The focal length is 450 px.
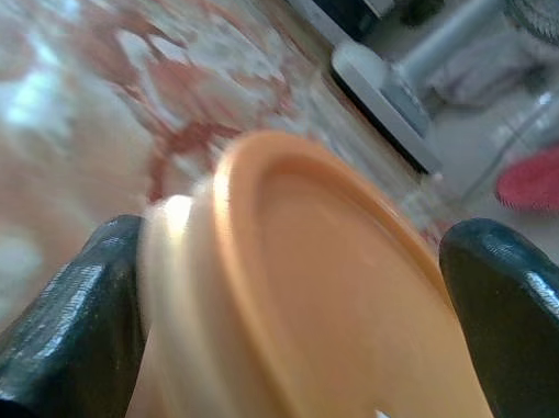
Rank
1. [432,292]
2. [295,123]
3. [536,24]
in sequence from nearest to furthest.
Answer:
[432,292] < [295,123] < [536,24]

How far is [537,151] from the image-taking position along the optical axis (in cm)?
88.0

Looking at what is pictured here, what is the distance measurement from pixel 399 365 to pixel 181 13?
1.007 ft

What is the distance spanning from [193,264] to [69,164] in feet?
0.330

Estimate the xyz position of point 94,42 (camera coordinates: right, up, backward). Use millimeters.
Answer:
(-91, 82, -218)

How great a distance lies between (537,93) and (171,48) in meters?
0.884

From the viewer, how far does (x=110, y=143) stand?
0.177 meters

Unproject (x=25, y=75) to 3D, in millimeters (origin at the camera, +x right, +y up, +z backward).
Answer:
(-96, 51, -166)

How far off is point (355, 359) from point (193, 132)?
16.1 centimetres

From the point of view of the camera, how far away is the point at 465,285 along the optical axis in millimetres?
89

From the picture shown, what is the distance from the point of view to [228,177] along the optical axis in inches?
3.67

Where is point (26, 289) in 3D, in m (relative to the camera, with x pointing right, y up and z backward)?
(-0.067, -0.021, -0.114)

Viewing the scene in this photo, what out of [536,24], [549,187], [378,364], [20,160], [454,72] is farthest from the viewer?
[454,72]

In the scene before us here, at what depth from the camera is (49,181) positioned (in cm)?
14.2

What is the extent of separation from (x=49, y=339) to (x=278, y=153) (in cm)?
7.9

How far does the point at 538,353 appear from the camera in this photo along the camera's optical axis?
6.7 centimetres

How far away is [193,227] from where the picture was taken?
81 millimetres

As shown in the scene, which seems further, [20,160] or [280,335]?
[20,160]

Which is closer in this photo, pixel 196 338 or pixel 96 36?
pixel 196 338

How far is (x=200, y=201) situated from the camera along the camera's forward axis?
3.44 inches

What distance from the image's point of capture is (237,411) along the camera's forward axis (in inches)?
2.56

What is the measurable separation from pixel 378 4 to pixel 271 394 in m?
1.101
